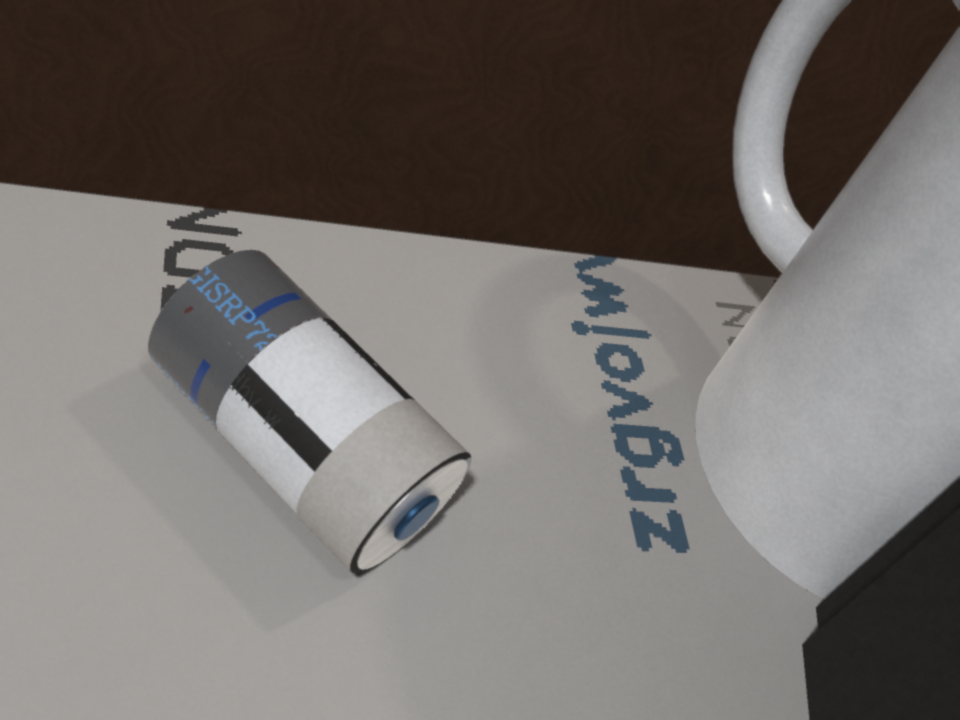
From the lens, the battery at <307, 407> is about 17.1 cm away.
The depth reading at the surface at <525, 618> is 18.7 cm.
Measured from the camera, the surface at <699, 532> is 20.9 cm away.
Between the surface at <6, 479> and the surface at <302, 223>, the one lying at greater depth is the surface at <302, 223>.
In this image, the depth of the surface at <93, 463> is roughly 18.2 cm.
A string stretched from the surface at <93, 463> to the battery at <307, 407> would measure 3.9 cm.
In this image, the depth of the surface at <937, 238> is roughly 16.2 cm.
